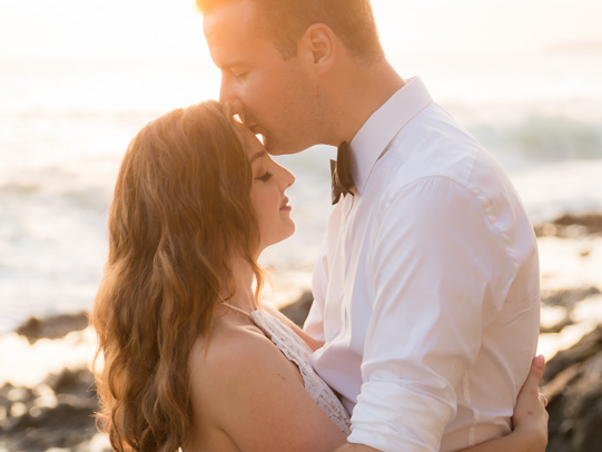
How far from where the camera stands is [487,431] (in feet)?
7.45

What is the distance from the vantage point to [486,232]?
2026 millimetres

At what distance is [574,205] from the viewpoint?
1997 centimetres

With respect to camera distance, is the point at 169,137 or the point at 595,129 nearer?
the point at 169,137

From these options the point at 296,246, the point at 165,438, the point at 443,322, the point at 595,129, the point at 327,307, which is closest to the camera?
the point at 443,322

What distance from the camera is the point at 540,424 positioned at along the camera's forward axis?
7.51 ft

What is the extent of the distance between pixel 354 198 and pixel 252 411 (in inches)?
26.9

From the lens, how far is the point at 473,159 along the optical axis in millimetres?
2130

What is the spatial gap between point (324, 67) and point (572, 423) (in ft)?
10.8

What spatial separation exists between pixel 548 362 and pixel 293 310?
1801 millimetres

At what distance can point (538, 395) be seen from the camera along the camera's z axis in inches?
94.3

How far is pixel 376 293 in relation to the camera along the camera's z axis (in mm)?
2048

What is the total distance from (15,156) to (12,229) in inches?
308

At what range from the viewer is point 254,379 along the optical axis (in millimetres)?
2161

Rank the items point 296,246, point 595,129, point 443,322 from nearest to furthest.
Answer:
point 443,322
point 296,246
point 595,129

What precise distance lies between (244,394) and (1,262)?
13444 millimetres

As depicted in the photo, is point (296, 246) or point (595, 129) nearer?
point (296, 246)

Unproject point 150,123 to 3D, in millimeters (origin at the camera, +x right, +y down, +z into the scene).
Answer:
(-395, -271, 2405)

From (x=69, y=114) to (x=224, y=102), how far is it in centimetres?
3326

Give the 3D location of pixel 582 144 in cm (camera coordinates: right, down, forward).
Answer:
(936, -272, 3107)

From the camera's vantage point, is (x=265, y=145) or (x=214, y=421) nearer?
(x=214, y=421)

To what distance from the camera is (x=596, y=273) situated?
12.0 m

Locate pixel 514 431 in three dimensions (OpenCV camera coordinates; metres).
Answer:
(0.52, 0.50, 2.28)
